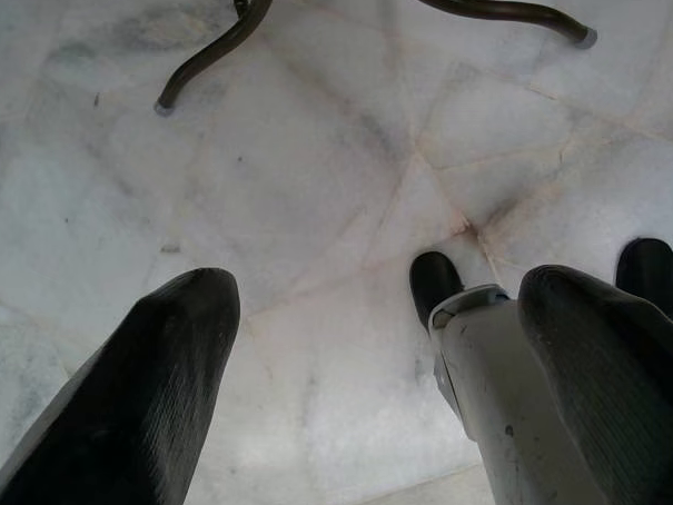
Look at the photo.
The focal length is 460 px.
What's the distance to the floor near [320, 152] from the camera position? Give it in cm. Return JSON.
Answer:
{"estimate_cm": 67.7}
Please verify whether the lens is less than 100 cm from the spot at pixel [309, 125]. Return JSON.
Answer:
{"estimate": true}
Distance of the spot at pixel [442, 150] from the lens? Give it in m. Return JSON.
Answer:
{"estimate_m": 0.650}
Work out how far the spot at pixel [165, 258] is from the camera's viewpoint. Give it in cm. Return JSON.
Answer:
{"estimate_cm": 71.6}
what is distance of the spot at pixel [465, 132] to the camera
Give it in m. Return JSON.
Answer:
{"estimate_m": 0.646}
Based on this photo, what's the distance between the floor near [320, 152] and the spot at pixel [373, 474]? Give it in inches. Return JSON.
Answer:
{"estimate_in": 19.0}
